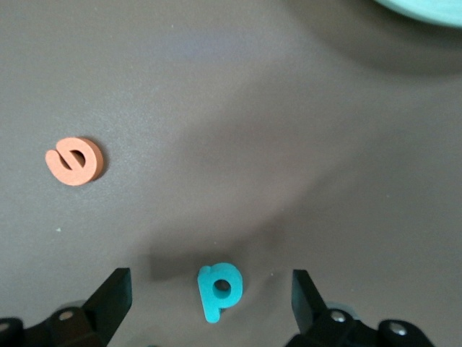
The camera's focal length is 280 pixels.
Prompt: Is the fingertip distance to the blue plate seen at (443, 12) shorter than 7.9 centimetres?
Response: no

